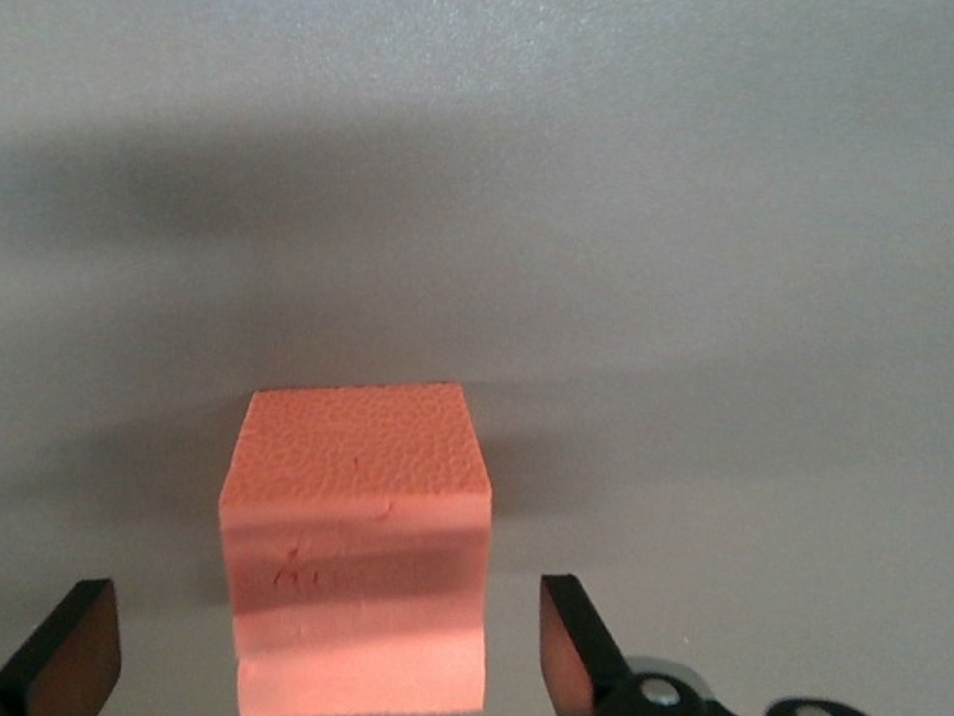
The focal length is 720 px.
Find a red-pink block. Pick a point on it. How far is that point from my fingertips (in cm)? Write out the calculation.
Where the fingertips would meet: at (331, 594), depth ≈ 16.4 cm
Red-pink block: at (356, 497), depth ≈ 14.8 cm
Ahead = object depth - fingertip depth = 14.8 - 16.4 = -1.6 cm
Right of the fingertips ≈ 0.6 cm
Down from the fingertips ≈ -2.6 cm
Distance = sqrt(ahead^2 + right^2 + down^2) = sqrt((-1.6)^2 + 0.6^2 + (-2.6)^2) = 3.1 cm
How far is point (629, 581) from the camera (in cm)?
22.2
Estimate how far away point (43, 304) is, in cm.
19.0
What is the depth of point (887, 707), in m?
0.241
